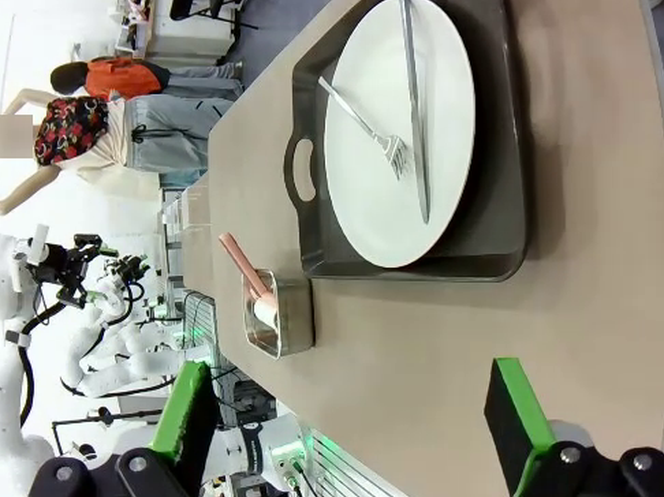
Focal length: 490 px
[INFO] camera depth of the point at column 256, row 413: 245.0 cm
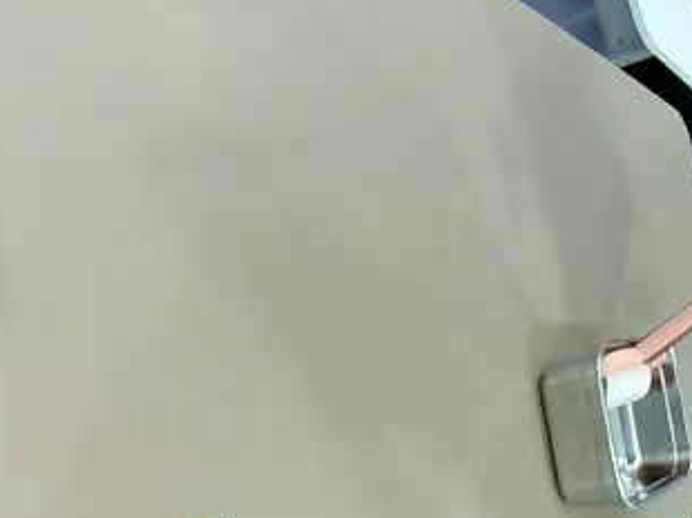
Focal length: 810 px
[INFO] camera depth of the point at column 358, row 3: 53.3 cm
